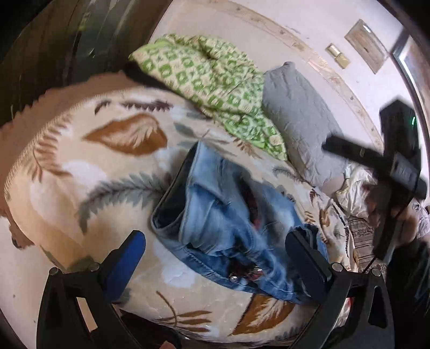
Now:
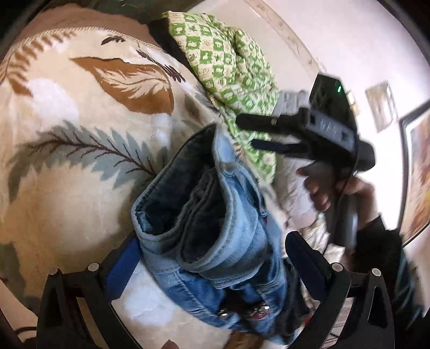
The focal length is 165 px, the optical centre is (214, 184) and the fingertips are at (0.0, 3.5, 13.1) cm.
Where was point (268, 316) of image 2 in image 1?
[264, 277]
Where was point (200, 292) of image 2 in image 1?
[208, 260]
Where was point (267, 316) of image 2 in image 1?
[262, 276]
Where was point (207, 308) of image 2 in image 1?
[216, 271]
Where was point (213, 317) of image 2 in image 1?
[225, 280]
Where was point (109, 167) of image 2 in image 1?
[136, 197]
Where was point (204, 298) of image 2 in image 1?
[213, 265]
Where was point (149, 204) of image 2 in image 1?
[161, 211]
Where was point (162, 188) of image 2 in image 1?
[169, 199]
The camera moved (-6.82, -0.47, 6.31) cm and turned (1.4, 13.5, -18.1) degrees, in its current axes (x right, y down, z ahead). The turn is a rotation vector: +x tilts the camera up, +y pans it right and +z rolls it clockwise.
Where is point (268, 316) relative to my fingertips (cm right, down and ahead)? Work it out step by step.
Same point in image 1: (264, 277)
Lens distortion: too large to triangulate
Depth ≈ 11.5 cm
Right of the camera ≈ 5.3 cm
Down from the camera ≈ 12.9 cm
From the fingertips = (right, down, depth) - fingertips = (5.3, 12.9, 11.5) - (0.0, 3.5, 13.1) = (5.3, 9.4, -1.6) cm
Between the fingers? no
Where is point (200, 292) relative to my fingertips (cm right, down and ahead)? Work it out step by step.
Same point in image 1: (208, 260)
Lens distortion: large, but it has little effect on this depth
Without the rotation = (208, 260) rotated by (-1.4, -13.5, 18.1) degrees = (142, 257)
Shift in x = 142 - 200 = -58 px
Pixels from centre = 142 - 214 = -72 px
Depth = (focal length · move right - pixels from centre · move ahead) / shift = (165 · (-6.82) - (-72) · 6.31) / (-58) = (-1125.3 - (-454.32)) / (-58) = -670.98 / (-58) = 11.6 cm
Right of the camera ≈ -1.2 cm
Down from the camera ≈ 9.0 cm
From the fingertips = (right, down, depth) - fingertips = (-1.2, 9.0, 11.6) - (0.0, 3.5, 13.1) = (-1.2, 5.5, -1.5) cm
Between the fingers? no
